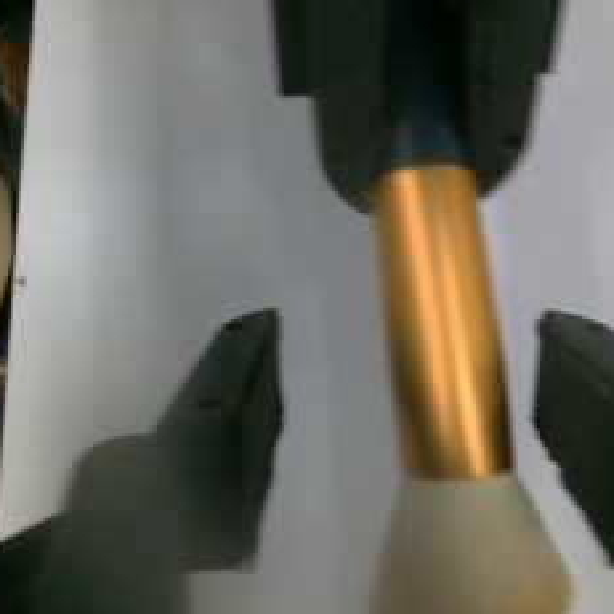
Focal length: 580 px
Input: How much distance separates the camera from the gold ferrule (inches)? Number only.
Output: 3
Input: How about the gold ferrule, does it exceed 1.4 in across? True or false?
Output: False.
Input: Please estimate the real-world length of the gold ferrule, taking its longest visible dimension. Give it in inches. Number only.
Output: 2
